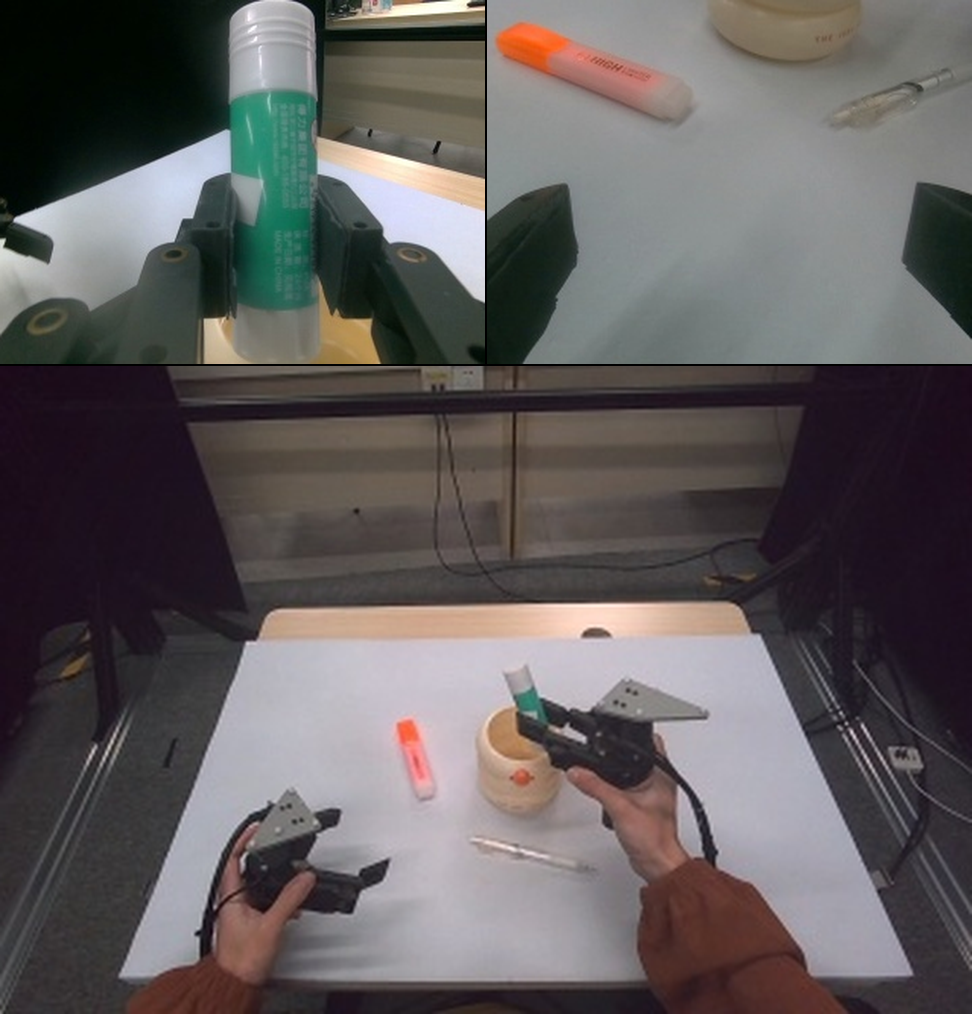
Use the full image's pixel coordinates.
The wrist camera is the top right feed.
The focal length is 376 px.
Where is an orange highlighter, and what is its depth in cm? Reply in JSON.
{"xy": [598, 71], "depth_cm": 20.0}
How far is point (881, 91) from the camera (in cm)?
22.9
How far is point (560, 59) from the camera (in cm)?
20.6
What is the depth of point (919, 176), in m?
0.185
